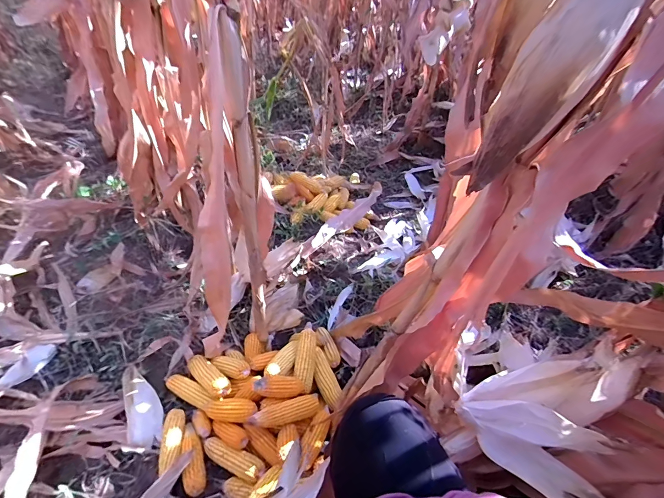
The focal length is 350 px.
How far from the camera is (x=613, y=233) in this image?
1503 millimetres

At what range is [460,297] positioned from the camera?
1.568ft

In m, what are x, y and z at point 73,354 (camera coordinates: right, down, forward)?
(-0.799, 0.325, 1.095)

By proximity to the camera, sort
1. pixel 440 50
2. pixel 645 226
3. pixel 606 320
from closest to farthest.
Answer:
pixel 606 320 < pixel 645 226 < pixel 440 50

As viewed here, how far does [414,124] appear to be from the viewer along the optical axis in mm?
2131

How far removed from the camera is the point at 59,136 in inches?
86.94

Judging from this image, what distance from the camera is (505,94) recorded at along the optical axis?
28.0 centimetres

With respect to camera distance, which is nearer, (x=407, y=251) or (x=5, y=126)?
(x=407, y=251)

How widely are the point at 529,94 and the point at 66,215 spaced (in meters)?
1.834

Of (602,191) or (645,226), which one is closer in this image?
(645,226)

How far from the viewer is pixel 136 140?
1.071 m

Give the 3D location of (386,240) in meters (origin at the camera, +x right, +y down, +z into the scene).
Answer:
(0.224, -0.035, 1.468)

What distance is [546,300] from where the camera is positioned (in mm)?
1031

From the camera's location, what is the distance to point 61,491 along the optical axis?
827mm

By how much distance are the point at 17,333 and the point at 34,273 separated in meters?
0.294

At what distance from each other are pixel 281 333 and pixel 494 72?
99.5 cm

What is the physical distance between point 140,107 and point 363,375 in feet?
3.237

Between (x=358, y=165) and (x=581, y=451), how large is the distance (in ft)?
5.852

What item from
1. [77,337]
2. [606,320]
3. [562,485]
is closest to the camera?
[562,485]

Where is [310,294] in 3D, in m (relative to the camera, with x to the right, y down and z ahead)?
(-0.074, 0.158, 1.233)

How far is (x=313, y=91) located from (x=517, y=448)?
2.551 metres

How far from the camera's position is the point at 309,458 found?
0.801 m

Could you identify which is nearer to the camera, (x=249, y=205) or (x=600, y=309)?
(x=249, y=205)
